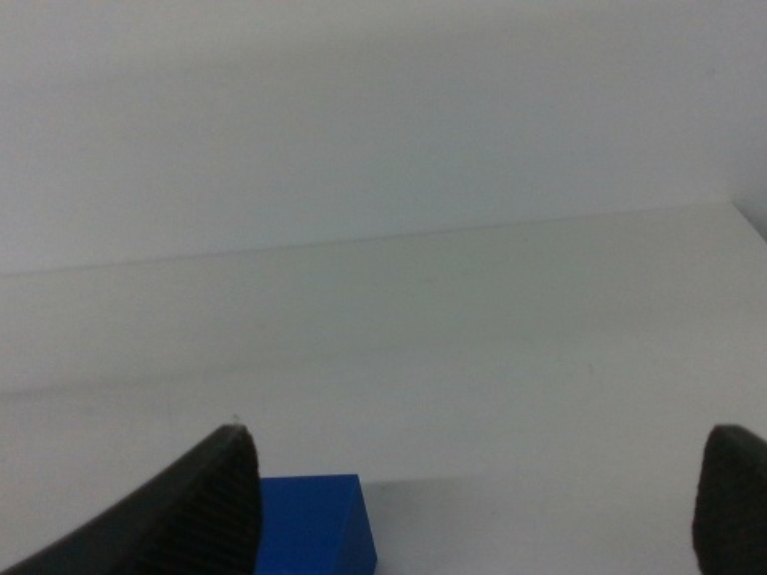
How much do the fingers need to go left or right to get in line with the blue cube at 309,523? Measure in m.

Left by 0.056 metres.

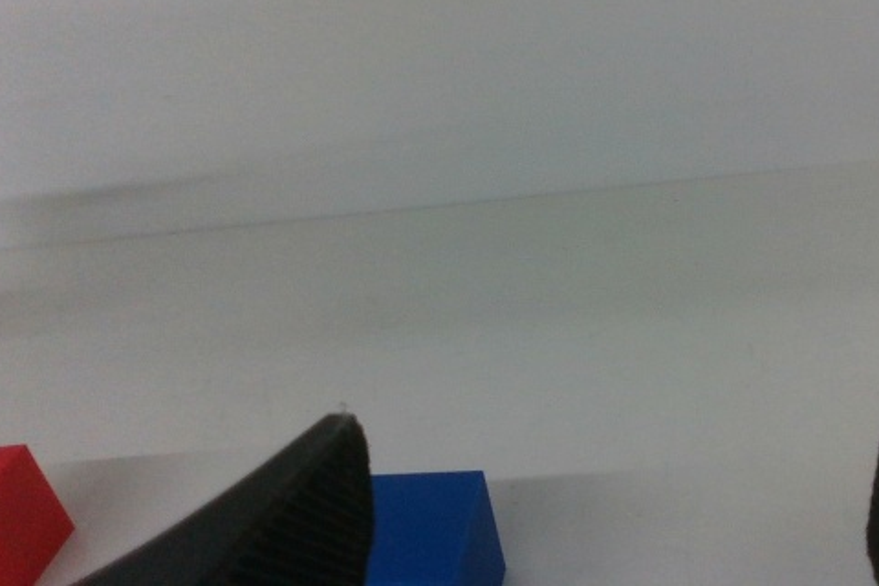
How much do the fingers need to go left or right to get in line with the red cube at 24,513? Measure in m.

Left by 0.240 metres.

